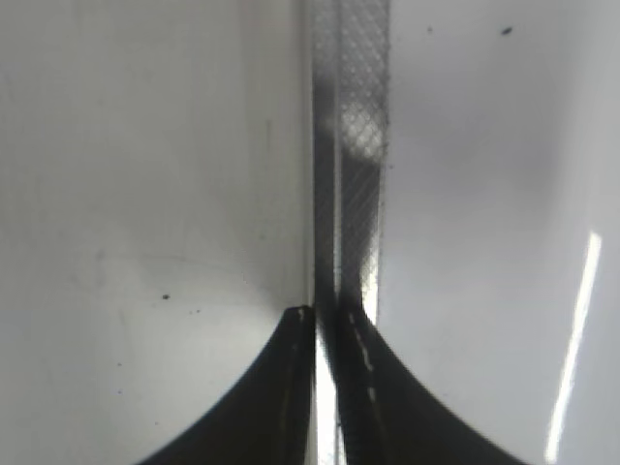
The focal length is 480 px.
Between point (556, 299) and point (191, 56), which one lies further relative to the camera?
point (556, 299)

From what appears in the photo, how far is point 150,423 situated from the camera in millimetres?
142

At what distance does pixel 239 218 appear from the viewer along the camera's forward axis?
0.123 m

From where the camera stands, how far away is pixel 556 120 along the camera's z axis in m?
0.122

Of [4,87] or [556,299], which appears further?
[556,299]

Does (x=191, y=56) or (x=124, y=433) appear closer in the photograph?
(x=191, y=56)

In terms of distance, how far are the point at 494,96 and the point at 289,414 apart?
8.7cm

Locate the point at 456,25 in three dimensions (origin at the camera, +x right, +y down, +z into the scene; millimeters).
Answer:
(34, -44, 110)

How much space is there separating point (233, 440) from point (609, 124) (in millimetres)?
118

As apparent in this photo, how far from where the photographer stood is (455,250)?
12.9cm

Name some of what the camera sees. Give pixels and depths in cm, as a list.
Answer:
- frame strip (355, 145): 11.3 cm

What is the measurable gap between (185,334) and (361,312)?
0.052 m

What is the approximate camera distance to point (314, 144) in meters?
0.114

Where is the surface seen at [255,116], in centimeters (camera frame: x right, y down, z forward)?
(-1.3, -2.4, 11.3)

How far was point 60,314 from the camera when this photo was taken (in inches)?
4.98

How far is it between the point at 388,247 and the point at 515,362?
6.0 centimetres

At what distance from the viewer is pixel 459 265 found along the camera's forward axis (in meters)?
0.131

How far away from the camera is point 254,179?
119mm
